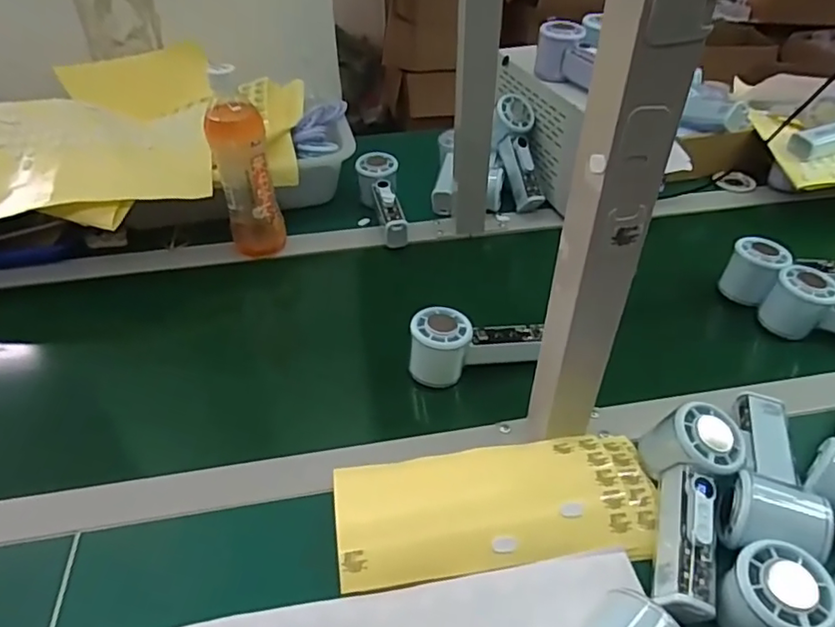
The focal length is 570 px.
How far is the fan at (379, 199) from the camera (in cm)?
75.5
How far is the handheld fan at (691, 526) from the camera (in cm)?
42.6
